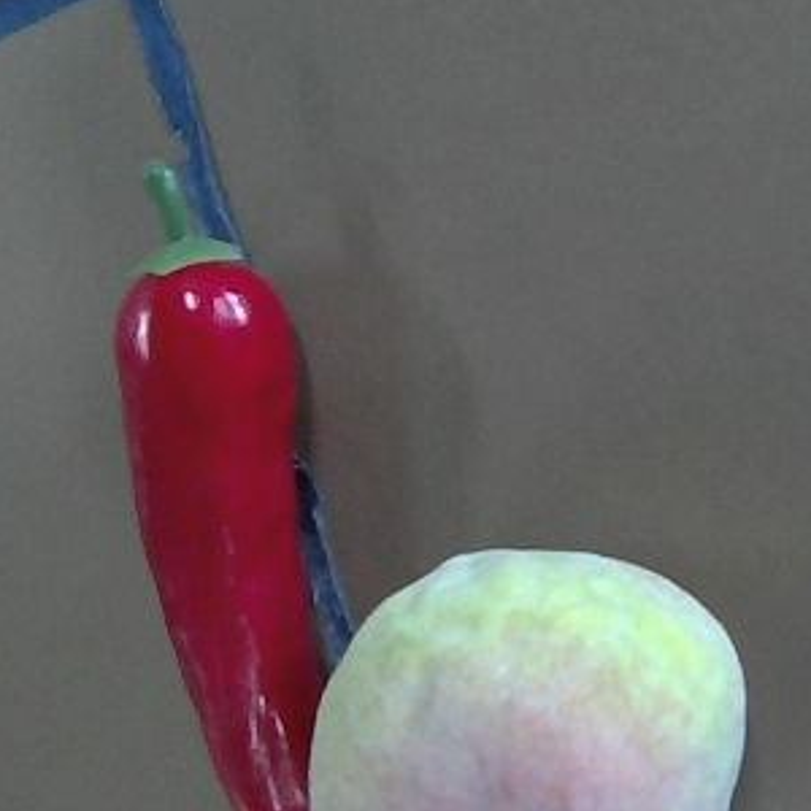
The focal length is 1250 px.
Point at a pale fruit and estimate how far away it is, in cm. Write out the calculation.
Location: (531, 742)
Endpoints: (312, 769), (736, 769)
Size in pixels = 736 - 312 = 424 px
True size ≈ 7.1 cm
Depth = focal length · true size / size in pixels = 1250 · 7.1 / 424 = 20.9 cm
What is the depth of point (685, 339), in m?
0.245
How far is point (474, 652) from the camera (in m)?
0.200
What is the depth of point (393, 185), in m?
0.260
